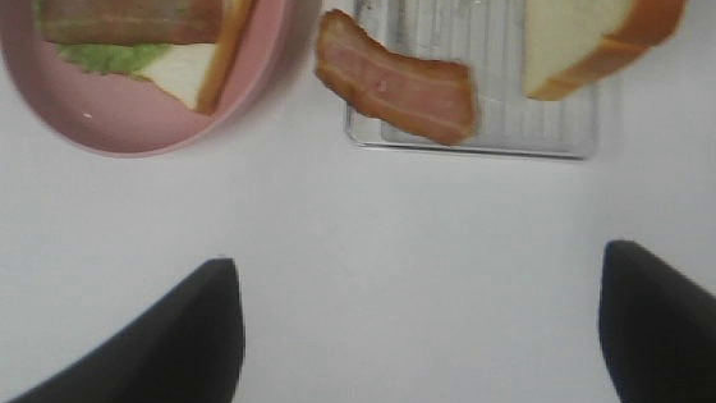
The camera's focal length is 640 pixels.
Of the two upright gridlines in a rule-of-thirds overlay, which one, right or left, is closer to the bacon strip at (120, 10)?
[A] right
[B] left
B
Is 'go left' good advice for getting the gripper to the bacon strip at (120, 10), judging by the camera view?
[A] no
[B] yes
B
